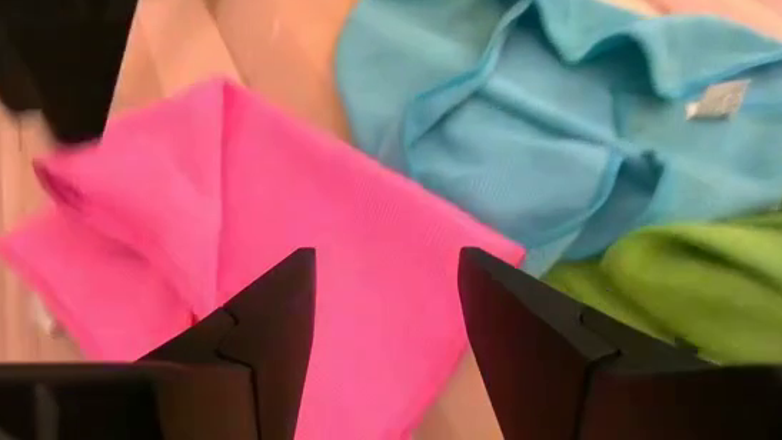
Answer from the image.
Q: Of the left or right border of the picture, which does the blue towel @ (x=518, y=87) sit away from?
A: left
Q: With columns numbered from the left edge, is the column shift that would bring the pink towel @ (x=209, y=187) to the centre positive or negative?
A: positive
